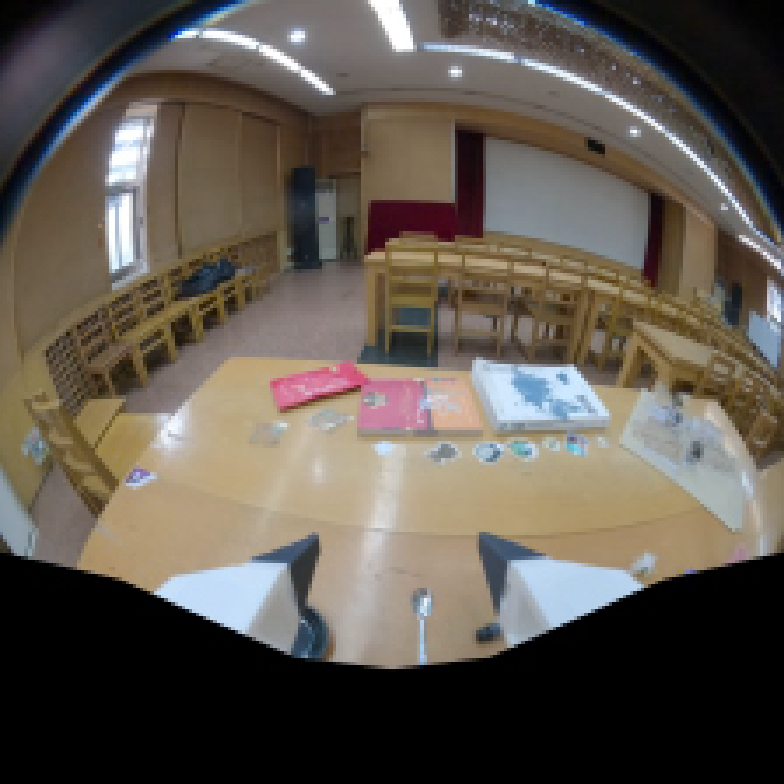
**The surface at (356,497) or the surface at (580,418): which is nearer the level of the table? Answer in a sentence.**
The surface at (356,497) is lower.

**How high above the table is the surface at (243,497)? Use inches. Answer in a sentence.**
It's 0in up.

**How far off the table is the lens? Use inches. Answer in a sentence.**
It's 15in up.

